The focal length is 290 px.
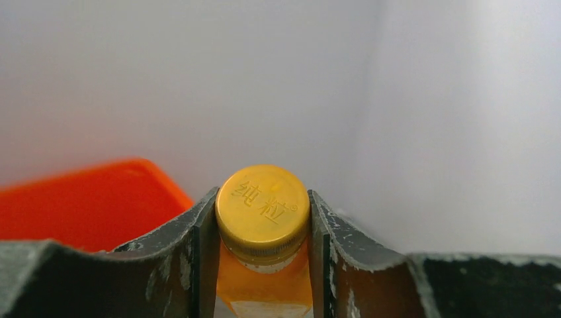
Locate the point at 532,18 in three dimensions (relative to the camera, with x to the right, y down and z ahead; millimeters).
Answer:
(483, -271, 542)

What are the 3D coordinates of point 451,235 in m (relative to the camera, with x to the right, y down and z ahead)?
(0.460, 0.200, 0.758)

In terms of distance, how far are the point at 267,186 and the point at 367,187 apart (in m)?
0.900

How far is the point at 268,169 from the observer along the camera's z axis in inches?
4.93

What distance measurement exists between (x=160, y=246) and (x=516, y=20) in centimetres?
76.1

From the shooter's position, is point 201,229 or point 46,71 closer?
point 201,229

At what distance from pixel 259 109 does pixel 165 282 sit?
2.152 ft

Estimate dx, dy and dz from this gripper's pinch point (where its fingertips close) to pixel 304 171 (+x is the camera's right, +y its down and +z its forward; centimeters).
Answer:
(8.3, 1.5, 73.7)

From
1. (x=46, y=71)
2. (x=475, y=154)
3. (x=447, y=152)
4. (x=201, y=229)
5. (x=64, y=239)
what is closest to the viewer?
(x=201, y=229)

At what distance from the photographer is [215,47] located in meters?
0.579

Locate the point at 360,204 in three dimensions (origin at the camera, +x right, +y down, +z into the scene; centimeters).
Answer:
(28.4, 15.3, 100.7)

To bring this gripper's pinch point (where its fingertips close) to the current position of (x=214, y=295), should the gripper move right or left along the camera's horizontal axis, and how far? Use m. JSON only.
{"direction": "left", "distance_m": 0.020}

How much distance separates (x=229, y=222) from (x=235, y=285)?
0.043 metres

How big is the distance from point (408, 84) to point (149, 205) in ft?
2.309

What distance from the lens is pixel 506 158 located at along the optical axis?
2.033 ft

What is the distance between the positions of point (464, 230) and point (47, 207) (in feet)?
2.953

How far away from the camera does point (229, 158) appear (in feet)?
2.329

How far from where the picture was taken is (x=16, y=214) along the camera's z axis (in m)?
0.439

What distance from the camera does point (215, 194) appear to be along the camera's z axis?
0.425ft

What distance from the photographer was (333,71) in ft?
2.587

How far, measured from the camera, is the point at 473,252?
2.360 feet

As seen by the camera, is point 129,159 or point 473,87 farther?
point 473,87

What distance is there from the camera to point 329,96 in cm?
81.6

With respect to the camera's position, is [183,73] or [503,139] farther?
[503,139]

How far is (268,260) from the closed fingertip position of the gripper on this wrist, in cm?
4.0

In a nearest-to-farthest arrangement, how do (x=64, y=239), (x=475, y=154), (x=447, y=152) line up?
(x=64, y=239), (x=475, y=154), (x=447, y=152)

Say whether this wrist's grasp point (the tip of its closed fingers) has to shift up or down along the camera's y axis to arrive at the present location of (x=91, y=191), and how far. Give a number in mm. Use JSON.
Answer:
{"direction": "down", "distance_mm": 37}
